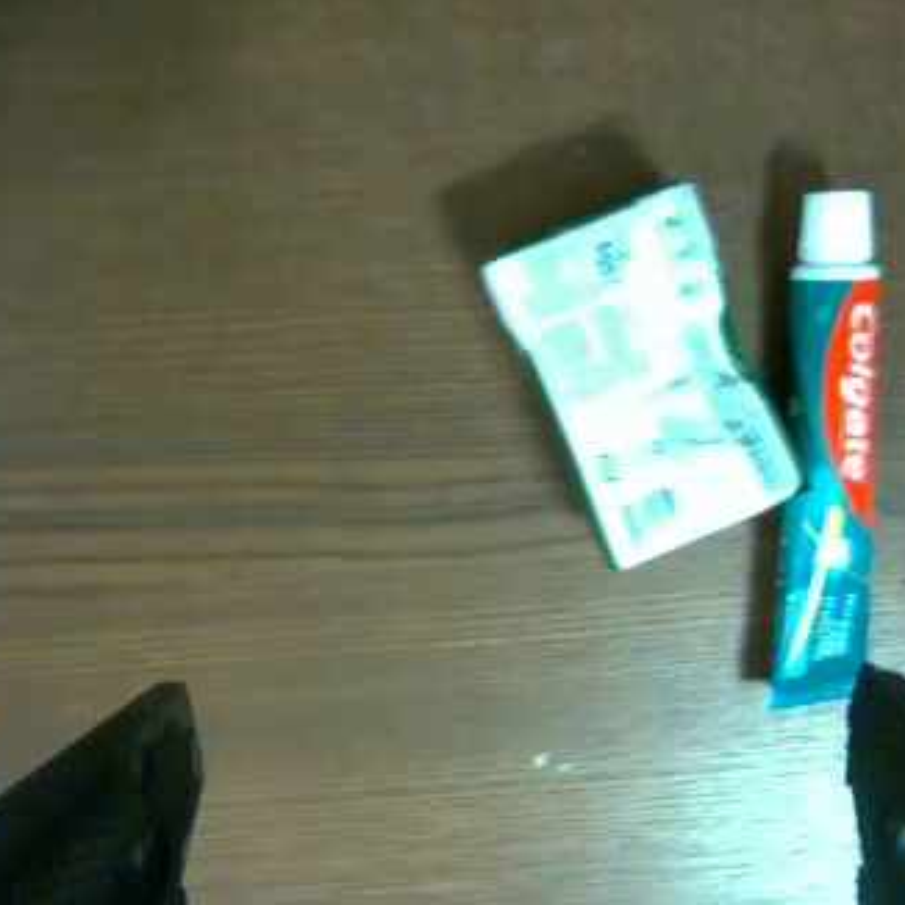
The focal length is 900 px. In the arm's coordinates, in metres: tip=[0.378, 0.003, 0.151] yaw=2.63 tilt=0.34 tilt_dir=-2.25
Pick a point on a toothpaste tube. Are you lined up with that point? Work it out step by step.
Toothpaste tube: pixel (825, 539)
Going straight down, the gripper lands at: (459, 472)
Error right in the picture ≈ 0.098 m
Error up in the picture ≈ -0.016 m
Picture right, in the arm's axes = (cos(yaw), sin(yaw)) = (cos(2.63), sin(2.63)) = (-0.872, 0.490)
Picture up, in the arm's axes = (-sin(yaw), cos(yaw)) = (-0.490, -0.872)
Move = error right × picture right + error up × picture up = 0.098 × (-0.872, 0.490) + (-0.016) × (-0.490, -0.872) = (-0.078, 0.062) m
Target = tip + move = (0.378, 0.003) + (-0.078, 0.062) = (0.300, 0.065) m
Length of the move = √((-0.078)² + 0.062²) = 0.100 m
Lined up (within 0.02 m)? 0.100 ≥ 0.02, so no
